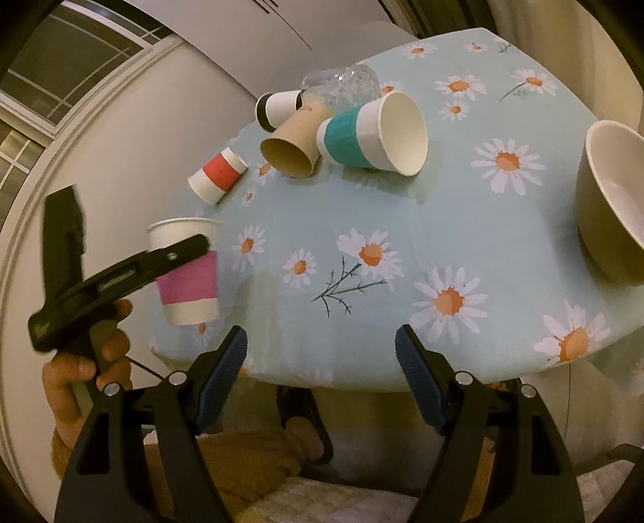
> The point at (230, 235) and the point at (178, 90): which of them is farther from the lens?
the point at (178, 90)
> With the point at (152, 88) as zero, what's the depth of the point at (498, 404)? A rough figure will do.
approx. -26 inches
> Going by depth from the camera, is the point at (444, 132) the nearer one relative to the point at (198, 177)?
yep
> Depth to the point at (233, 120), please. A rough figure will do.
approx. 46 inches
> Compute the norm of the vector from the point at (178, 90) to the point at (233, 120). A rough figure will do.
approx. 15 inches
